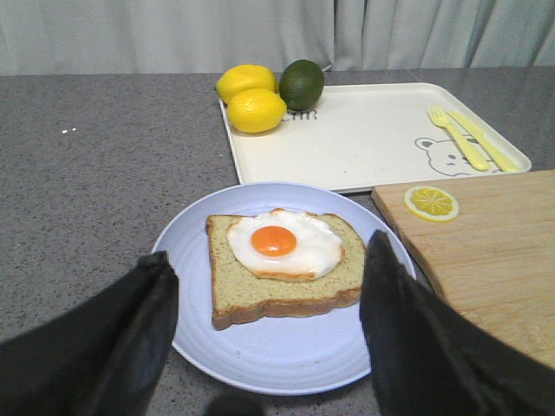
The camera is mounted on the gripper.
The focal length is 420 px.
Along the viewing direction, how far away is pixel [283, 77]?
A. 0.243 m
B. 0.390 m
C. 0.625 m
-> C
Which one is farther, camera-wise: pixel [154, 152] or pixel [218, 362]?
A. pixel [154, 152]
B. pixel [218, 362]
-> A
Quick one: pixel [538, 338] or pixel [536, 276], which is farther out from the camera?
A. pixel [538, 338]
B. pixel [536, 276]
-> B
